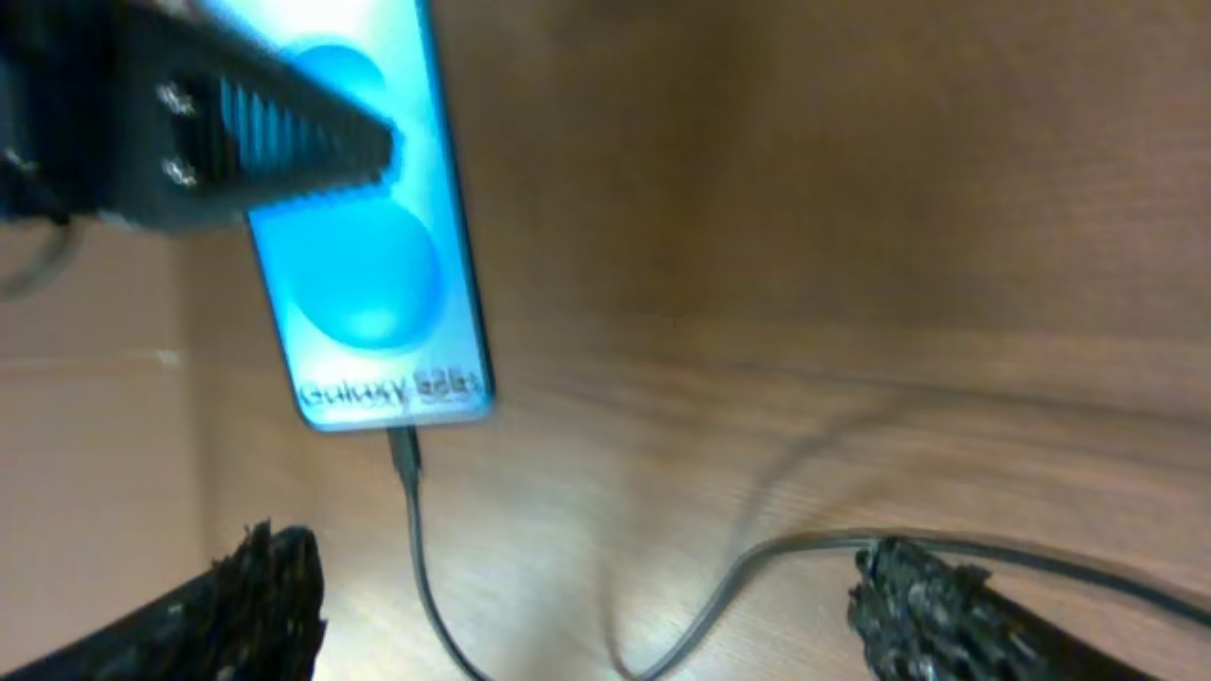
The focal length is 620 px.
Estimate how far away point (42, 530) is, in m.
0.70
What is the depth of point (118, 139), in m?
0.18
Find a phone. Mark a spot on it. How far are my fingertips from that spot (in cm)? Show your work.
Where the fingertips would meet: pixel (598, 563), depth: about 9.5 cm
Phone: pixel (364, 248), depth: about 20.7 cm
Ahead = object depth - fingertip depth = 20.7 - 9.5 = 11.2 cm
Right of the fingertips: about -7.9 cm
Down from the fingertips: about -6.5 cm
Total distance = sqrt(ahead^2 + right^2 + down^2) = sqrt(11.2^2 + (-7.9)^2 + (-6.5)^2) = 15.2 cm
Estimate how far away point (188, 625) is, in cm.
6.6
